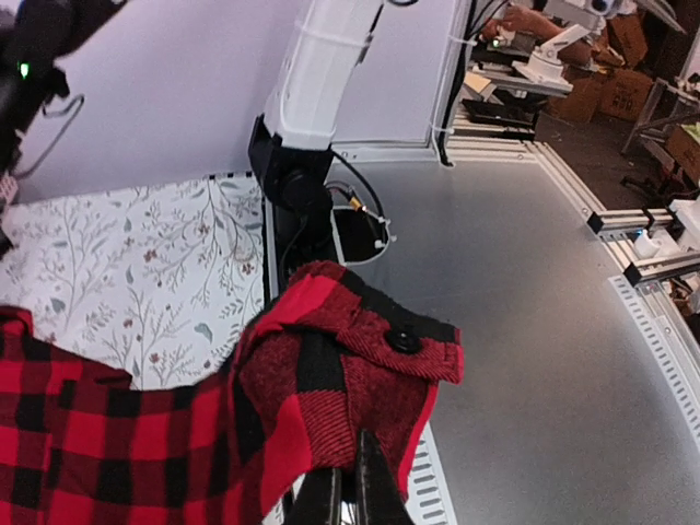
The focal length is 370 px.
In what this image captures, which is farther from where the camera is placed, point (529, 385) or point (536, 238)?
point (536, 238)

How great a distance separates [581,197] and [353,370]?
64.9 centimetres

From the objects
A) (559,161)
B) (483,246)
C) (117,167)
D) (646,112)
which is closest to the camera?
(483,246)

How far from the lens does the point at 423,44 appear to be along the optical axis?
490 mm

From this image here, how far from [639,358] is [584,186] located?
37.1cm

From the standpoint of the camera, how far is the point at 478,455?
0.942 ft

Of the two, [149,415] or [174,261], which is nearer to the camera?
[149,415]

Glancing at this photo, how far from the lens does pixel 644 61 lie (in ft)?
9.66

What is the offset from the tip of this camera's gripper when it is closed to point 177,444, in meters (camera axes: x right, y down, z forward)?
(-0.139, 0.102, 0.166)

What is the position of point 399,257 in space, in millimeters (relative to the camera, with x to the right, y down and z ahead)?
(63, 0, 441)

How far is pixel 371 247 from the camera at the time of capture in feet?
1.47

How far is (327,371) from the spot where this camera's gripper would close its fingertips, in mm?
22

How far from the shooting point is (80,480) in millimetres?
220

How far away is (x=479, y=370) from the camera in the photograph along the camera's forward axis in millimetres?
346

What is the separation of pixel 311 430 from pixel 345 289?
0.178 ft

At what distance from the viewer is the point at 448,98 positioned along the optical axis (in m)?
0.55

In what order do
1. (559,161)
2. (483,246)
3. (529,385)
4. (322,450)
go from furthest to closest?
(559,161) > (483,246) > (529,385) > (322,450)

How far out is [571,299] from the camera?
41.5 cm

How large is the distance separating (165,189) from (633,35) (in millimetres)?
4722

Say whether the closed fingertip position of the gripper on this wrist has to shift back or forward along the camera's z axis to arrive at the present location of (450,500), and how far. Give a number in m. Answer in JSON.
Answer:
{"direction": "forward", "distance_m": 0.166}

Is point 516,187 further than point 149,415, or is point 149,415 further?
point 516,187

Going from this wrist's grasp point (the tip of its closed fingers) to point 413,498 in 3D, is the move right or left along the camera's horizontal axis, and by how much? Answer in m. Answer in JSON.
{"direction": "right", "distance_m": 0.055}

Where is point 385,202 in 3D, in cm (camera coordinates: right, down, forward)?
(5.4, -7.5, 50.8)

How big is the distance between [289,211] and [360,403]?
0.28 meters

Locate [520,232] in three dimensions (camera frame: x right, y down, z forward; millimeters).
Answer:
(248, -36, 493)

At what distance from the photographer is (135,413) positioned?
276 mm

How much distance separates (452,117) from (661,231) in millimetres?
470
